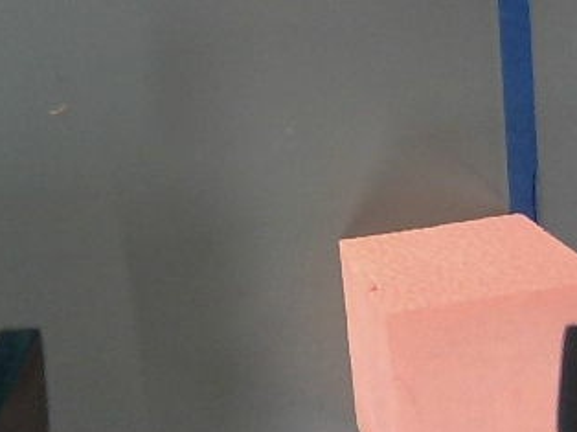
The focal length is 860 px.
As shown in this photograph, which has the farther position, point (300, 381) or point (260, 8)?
point (300, 381)

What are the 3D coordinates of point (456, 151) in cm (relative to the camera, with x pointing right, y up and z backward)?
(5.2, 2.0, -27.0)

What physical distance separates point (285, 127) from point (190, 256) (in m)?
0.050

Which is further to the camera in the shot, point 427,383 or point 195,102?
point 195,102

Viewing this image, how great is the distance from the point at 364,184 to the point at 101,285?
8.7 centimetres

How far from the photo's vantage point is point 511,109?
0.269m

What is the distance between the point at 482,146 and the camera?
0.889ft

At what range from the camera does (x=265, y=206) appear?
26.6 cm

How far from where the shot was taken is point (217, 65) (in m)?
0.253

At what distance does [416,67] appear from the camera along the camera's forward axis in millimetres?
262

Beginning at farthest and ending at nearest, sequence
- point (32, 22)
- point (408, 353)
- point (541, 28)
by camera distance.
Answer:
point (541, 28) > point (32, 22) > point (408, 353)

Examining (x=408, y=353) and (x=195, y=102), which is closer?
(x=408, y=353)

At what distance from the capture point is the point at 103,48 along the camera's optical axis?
0.812ft

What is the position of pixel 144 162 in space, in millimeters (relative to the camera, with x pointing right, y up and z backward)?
(-44, 16, -258)

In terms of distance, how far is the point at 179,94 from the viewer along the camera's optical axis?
0.833 ft

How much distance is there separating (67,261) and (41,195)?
0.87 inches

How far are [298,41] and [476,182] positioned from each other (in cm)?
7.2

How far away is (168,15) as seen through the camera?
0.813ft

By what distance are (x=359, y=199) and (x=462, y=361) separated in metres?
0.067

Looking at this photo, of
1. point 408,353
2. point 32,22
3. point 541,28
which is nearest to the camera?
point 408,353

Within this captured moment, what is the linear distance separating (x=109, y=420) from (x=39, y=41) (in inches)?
4.76

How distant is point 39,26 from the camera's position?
0.243m

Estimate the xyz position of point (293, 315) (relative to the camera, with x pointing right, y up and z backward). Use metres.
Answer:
(0.001, -0.031, -0.277)
